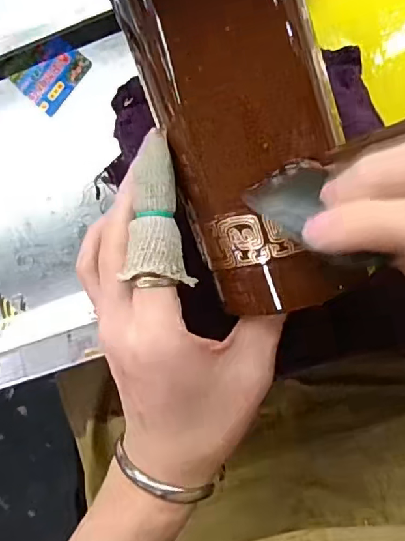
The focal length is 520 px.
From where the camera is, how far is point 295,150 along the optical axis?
22.9cm

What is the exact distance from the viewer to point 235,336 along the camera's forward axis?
248mm

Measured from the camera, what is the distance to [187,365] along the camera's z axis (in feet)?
0.747

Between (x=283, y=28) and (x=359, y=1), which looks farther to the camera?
(x=359, y=1)

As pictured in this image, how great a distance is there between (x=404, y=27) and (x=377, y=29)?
15 mm

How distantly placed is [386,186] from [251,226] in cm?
6.6

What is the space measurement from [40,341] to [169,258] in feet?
0.538

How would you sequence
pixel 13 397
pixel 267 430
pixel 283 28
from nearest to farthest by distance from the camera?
pixel 283 28
pixel 267 430
pixel 13 397

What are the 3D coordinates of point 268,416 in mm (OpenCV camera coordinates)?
(54, 120, 436)

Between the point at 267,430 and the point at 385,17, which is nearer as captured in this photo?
the point at 385,17

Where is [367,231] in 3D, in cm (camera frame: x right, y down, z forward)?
(5.3, -1.2, 16.8)

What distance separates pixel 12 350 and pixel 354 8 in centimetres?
31.0

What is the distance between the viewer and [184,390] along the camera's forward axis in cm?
22.9

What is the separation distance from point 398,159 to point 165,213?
0.098m

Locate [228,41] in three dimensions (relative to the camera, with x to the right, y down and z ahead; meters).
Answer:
(0.011, -0.099, 0.223)

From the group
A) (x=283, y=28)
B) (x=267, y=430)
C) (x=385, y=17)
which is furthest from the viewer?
(x=267, y=430)

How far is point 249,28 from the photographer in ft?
0.728

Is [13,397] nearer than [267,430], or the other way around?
[267,430]

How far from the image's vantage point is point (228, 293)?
0.819 ft

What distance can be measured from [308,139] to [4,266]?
22.6 cm

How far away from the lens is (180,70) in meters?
0.227

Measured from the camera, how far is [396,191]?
0.165m

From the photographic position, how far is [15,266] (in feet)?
1.147
